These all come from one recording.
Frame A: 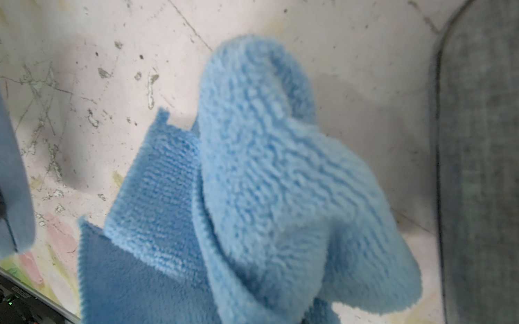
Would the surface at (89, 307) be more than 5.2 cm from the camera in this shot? yes
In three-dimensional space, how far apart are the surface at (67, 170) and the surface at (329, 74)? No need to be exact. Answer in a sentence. The distance is about 24 cm.
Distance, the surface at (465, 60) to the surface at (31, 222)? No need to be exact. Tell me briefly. ~25 cm
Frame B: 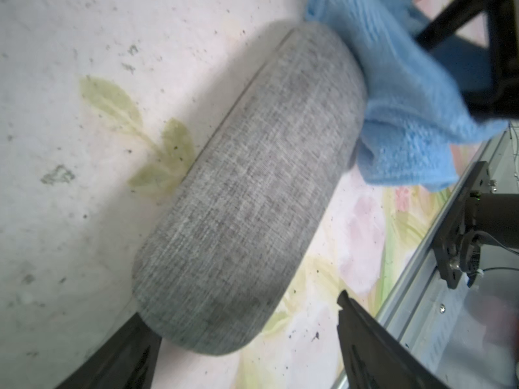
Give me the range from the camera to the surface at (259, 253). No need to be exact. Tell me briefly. About 8 cm from the camera.
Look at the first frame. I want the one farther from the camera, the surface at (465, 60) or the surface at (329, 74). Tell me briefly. The surface at (329, 74), I'd say.
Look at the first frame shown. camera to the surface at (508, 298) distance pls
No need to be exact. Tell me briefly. 7 cm.
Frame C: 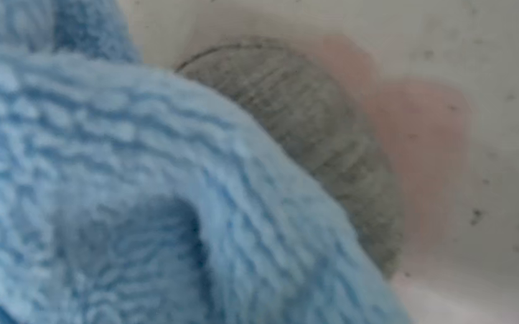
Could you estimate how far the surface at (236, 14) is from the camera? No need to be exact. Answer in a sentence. The camera is 10 cm from the surface at (236, 14).
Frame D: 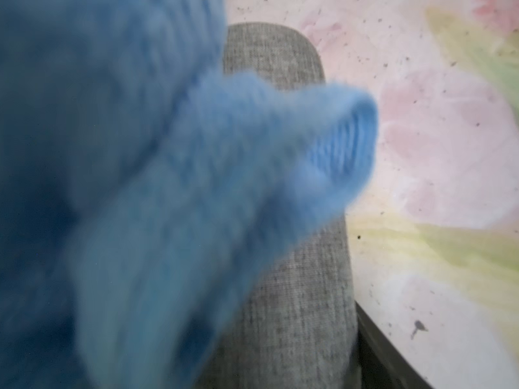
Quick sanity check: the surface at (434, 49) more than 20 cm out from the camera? no
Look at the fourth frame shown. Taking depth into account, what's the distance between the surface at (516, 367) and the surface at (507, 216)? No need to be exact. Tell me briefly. About 6 cm apart.
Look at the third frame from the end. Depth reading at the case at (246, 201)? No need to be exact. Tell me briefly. Roughly 8 cm from the viewpoint.
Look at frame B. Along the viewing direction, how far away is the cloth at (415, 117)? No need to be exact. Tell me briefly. 12 cm.
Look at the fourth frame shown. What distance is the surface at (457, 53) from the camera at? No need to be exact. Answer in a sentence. The surface at (457, 53) sits about 10 cm away.
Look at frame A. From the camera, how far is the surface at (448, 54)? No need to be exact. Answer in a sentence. It's about 7 cm away.
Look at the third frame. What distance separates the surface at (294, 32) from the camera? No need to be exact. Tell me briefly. Maybe 10 cm.
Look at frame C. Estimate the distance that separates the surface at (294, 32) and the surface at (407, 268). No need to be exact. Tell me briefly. Roughly 6 cm.
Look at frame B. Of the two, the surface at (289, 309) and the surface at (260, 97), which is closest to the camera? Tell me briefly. The surface at (260, 97).
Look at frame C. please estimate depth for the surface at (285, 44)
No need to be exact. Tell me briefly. About 10 cm.
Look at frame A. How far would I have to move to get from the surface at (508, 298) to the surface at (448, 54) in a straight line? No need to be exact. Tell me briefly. Roughly 7 cm.
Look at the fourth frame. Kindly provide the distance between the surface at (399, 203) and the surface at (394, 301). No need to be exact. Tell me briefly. ~4 cm
